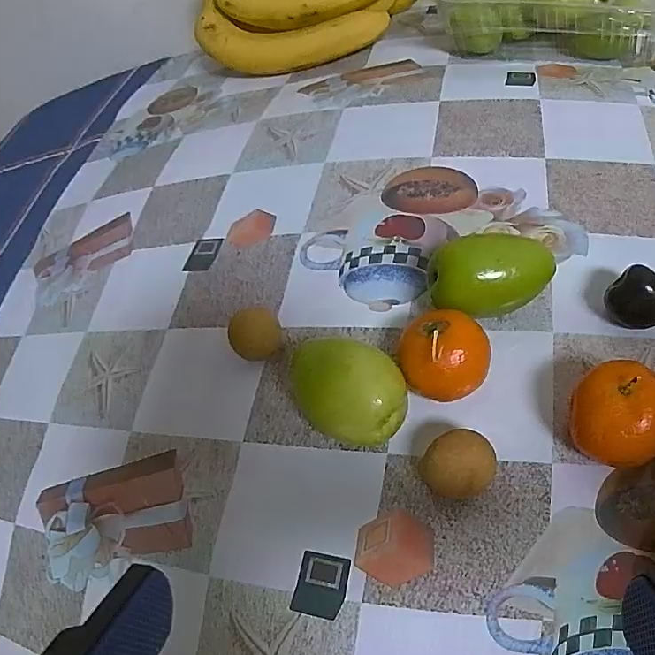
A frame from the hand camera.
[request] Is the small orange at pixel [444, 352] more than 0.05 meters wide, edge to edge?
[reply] no
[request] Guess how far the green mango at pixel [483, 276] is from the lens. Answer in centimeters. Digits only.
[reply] 21.4
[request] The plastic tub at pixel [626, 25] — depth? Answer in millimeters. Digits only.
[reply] 291
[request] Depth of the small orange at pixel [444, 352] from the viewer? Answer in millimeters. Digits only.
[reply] 202
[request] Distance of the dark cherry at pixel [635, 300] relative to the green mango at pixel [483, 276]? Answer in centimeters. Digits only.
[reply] 6.6
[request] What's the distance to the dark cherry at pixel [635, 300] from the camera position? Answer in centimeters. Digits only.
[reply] 20.9
